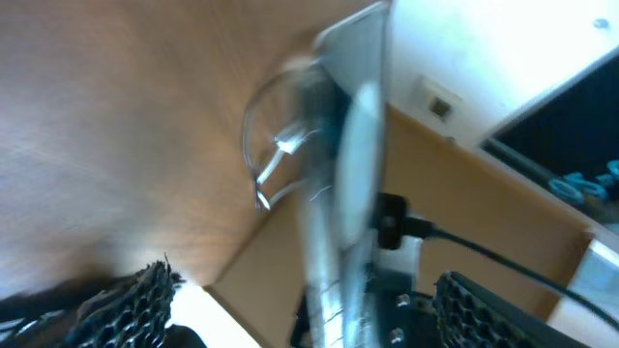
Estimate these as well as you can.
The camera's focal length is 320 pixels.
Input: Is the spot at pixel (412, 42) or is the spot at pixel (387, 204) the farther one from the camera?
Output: the spot at pixel (412, 42)
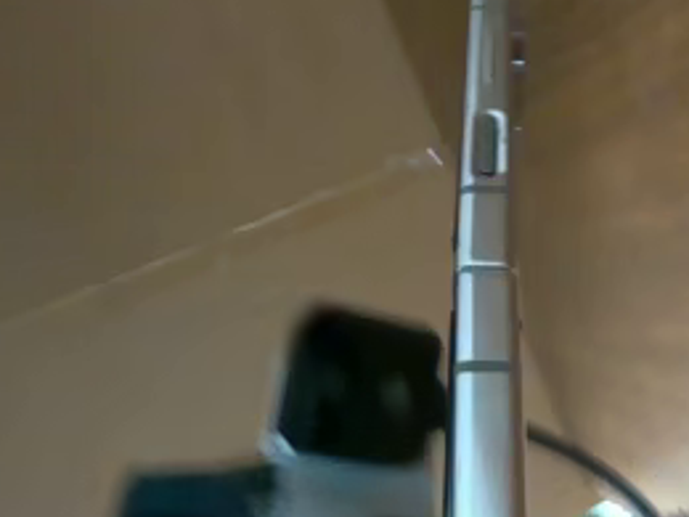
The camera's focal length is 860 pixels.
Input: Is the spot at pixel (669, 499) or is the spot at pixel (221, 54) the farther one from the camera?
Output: the spot at pixel (221, 54)
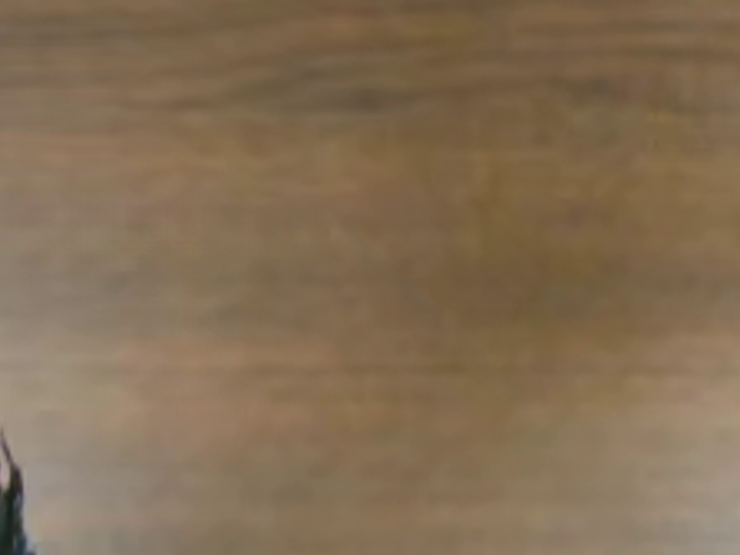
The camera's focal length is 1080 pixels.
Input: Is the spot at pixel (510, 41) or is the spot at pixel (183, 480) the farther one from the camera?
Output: the spot at pixel (183, 480)
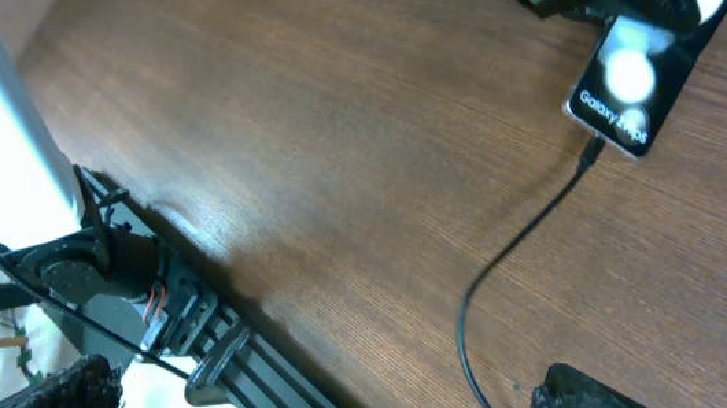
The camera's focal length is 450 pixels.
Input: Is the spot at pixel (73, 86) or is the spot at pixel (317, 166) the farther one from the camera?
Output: the spot at pixel (73, 86)
